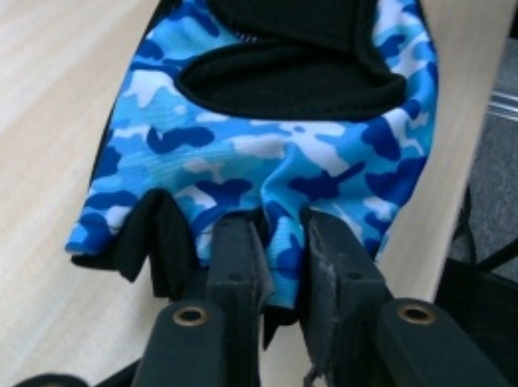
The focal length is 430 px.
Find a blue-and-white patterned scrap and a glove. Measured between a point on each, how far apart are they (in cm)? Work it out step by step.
Blue-and-white patterned scrap: at (235, 163), depth: about 8.8 cm
Glove: at (272, 120), depth: about 8.8 cm
Gap in the image plane: about 1.2 cm
Depth gap = 8.8 - 8.8 = 0.0 cm
Straight-line distance = sqrt(gap in the image plane^2 + depth gap^2) = sqrt(1.2^2 + 0.0^2) = 1.2 cm
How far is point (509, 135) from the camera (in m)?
1.081
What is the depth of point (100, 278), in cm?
15.3
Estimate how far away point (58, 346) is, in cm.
14.0
